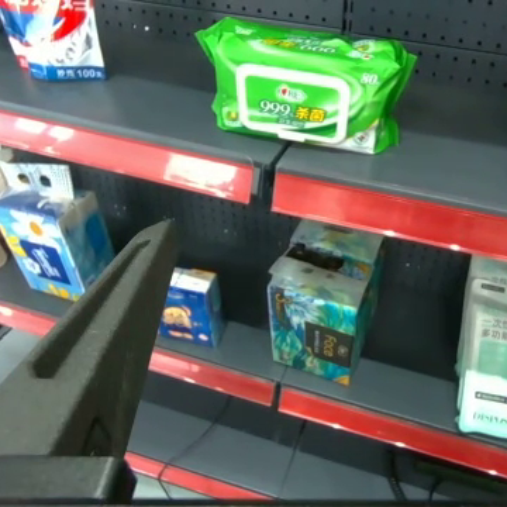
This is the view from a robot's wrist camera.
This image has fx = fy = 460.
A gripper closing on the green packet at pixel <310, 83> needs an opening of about 0.110 m.
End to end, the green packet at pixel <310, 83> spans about 0.180 m.
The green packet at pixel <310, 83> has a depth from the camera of 0.439 m.
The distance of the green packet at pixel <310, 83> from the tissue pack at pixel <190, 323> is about 0.420 m.
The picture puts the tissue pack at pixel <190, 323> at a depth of 0.705 m.
